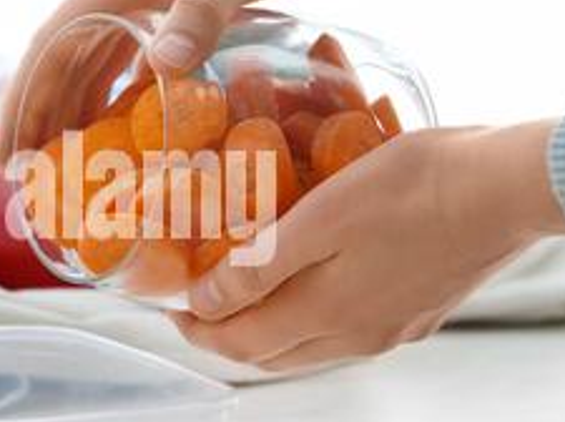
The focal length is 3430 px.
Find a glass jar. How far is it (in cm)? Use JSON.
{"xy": [192, 141], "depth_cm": 127.3}
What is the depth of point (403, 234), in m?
1.31
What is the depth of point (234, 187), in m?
1.28
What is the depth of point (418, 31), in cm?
208.2
